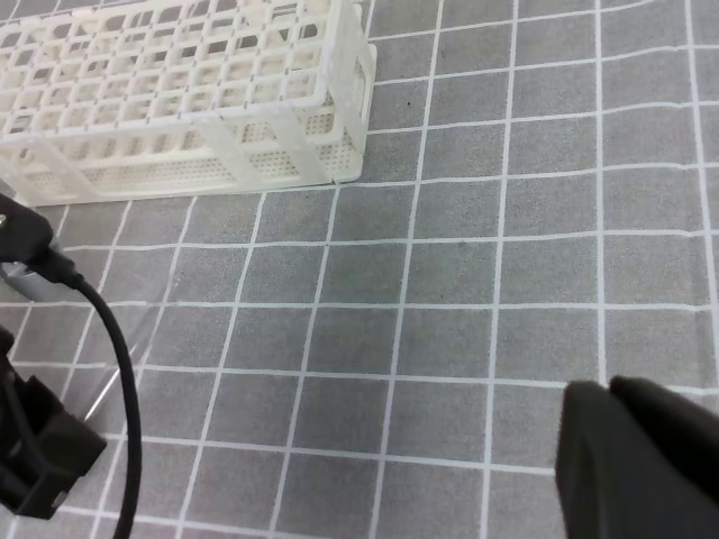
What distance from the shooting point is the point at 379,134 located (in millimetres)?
403

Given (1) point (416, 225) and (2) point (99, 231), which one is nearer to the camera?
(1) point (416, 225)

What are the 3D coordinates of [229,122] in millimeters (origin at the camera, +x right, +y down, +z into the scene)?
(-61, -86, 355)

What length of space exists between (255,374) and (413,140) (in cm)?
16.0

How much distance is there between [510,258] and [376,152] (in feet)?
0.352

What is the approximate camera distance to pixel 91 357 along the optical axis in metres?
0.390

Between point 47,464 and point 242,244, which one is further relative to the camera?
point 242,244

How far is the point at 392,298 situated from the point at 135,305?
0.154 metres

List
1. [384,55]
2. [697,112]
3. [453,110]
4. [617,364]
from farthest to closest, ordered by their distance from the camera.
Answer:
[384,55] > [453,110] > [697,112] > [617,364]

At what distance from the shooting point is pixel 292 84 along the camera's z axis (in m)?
0.351

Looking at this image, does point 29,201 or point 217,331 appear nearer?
point 217,331

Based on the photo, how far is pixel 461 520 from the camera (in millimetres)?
290

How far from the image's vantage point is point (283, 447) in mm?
329

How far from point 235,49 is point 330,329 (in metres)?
0.164

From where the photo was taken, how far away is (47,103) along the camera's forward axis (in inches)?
16.09

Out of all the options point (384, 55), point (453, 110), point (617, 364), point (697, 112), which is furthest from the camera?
point (384, 55)

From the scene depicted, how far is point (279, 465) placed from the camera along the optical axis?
0.326 metres

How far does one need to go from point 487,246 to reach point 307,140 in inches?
4.32

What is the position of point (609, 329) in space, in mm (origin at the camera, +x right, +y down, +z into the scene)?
(118, 19, 308)

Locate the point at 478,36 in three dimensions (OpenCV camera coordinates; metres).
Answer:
(0.079, -0.151, 0.414)

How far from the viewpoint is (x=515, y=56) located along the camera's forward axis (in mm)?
398

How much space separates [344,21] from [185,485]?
25.2 cm

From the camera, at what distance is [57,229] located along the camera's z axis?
44.7cm
